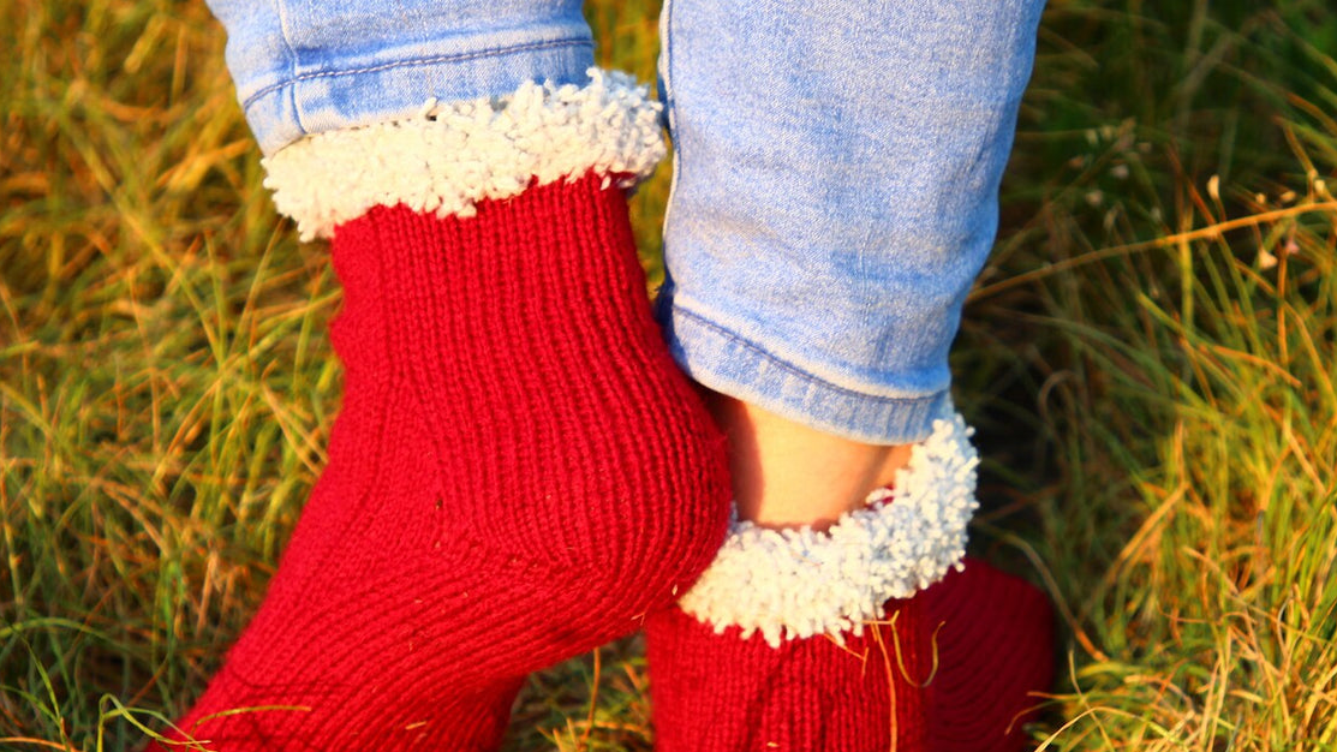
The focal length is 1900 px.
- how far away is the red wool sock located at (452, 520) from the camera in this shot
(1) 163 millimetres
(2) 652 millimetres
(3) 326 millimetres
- 2
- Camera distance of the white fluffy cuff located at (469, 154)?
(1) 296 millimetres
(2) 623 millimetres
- 2
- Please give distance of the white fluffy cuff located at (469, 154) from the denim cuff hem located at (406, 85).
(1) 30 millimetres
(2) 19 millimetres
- 1
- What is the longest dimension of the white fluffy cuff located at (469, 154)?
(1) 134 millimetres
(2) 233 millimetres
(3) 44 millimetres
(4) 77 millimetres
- 1
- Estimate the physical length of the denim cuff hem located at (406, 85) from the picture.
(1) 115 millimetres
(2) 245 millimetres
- 1
